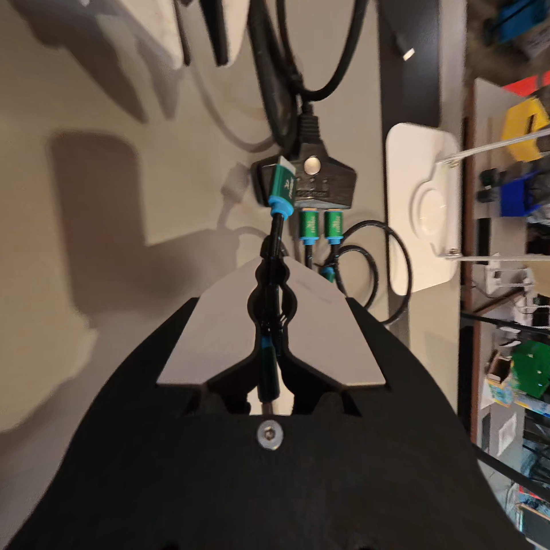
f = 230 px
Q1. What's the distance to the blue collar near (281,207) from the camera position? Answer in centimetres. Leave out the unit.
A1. 13.4

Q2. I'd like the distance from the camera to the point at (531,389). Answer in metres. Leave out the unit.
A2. 1.489

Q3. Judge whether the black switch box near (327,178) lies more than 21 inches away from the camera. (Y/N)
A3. N

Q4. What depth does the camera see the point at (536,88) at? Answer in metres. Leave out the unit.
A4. 2.117

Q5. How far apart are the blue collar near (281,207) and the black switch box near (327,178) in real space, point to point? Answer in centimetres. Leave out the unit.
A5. 10.4

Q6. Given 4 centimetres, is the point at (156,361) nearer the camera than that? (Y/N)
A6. N

